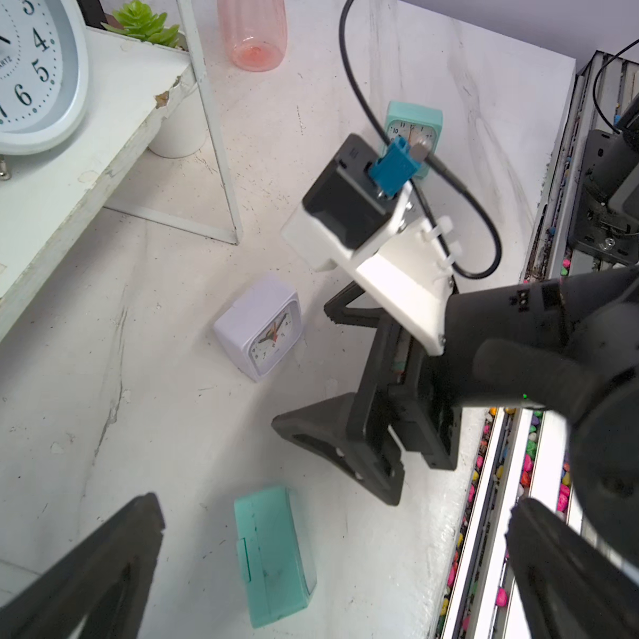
Query: how far up or down should you move the gripper, in its own frame, to line up on the potted succulent seen at column 122, row 21? Use cm.
Result: up 16.5 cm
Query: How far do I shift left or right to line up with the potted succulent seen at column 122, row 21? Use cm.
Result: left 19.5 cm
Query: depth of the potted succulent seen at column 122, row 21
Use cm.
Result: ~32.1 cm
